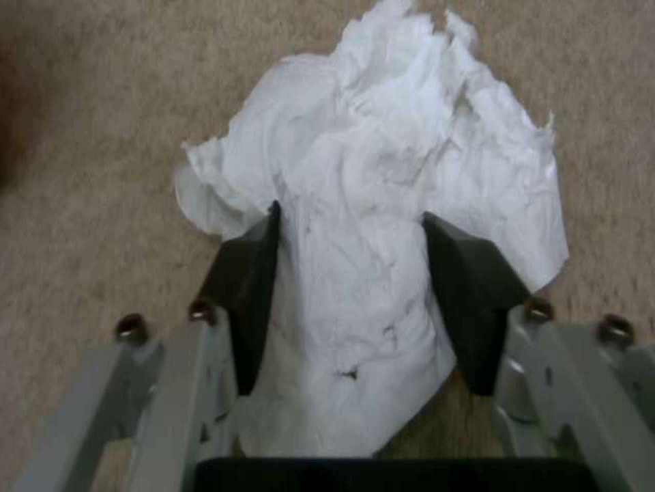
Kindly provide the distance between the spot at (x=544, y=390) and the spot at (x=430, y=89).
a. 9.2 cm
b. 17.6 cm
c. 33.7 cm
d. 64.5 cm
a

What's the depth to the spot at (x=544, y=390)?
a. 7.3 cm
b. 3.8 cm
a

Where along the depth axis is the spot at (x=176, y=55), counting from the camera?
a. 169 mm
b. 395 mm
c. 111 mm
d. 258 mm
a

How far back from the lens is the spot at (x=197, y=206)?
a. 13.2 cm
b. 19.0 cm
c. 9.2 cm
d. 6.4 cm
a

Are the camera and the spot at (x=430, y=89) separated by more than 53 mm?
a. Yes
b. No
a

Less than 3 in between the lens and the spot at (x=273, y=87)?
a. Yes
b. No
b

